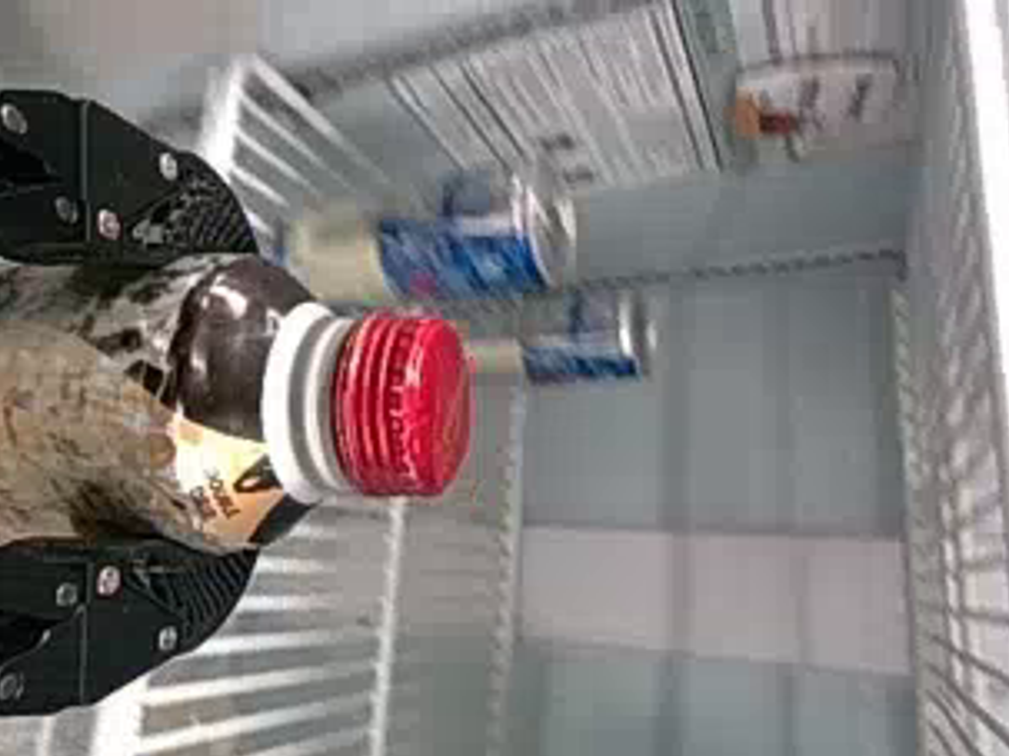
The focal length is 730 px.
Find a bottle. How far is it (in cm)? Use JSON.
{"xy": [128, 401], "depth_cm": 12.9}
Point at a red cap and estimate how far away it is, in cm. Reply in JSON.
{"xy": [401, 411], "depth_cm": 12.3}
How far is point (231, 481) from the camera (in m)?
0.131
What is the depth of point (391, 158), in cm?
42.3
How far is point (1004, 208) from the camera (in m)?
0.176
